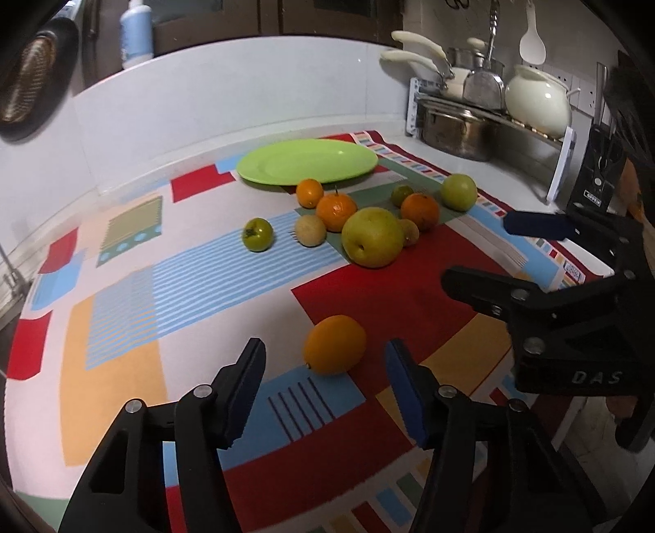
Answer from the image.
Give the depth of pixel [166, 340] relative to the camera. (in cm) Seen from the camera, pixel [166, 340] lies at a depth of 15.7 centimeters.
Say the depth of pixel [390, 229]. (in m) Measured from the camera, pixel [390, 229] is 0.183 meters away.
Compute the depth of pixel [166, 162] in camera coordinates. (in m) The z-distance from the camera to pixel [166, 162] is 0.345 meters.
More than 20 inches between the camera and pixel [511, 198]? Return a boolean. False
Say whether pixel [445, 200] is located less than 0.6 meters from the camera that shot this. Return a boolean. True
